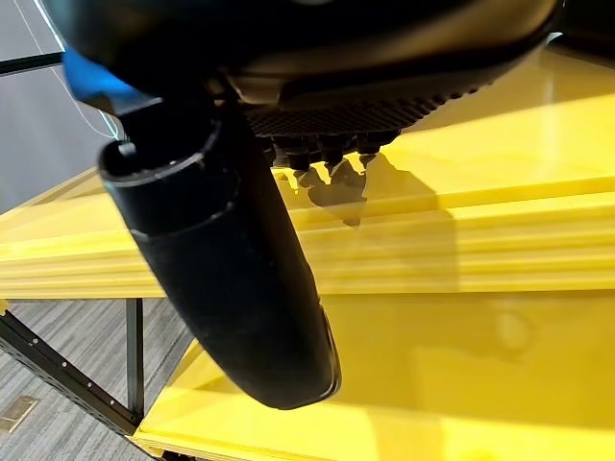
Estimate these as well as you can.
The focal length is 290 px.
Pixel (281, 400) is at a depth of 84 mm.
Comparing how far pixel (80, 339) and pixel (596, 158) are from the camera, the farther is pixel (80, 339).
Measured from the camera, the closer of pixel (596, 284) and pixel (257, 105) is pixel (257, 105).
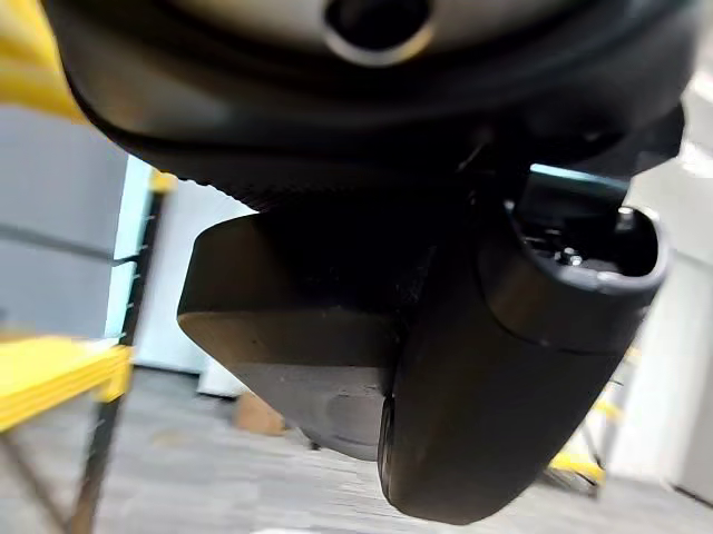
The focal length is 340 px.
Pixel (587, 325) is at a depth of 54 mm.
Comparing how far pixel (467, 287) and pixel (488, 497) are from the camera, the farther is pixel (488, 497).
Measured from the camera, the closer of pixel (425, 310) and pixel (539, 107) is pixel (539, 107).
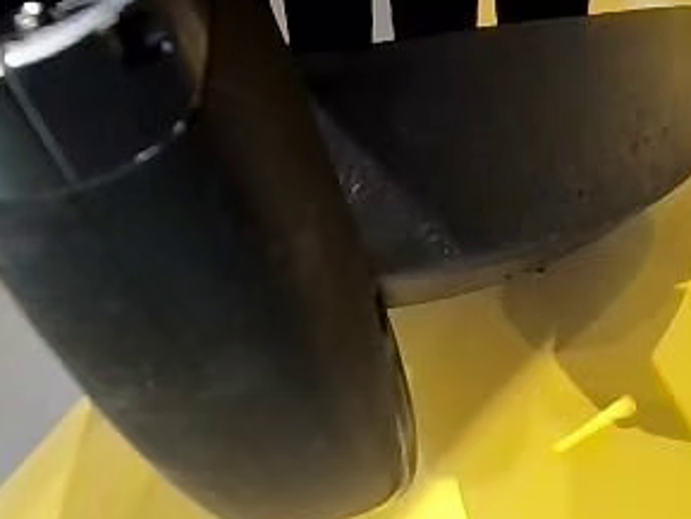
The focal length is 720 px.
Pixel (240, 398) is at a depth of 67 mm.
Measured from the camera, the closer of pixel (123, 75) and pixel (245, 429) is pixel (123, 75).
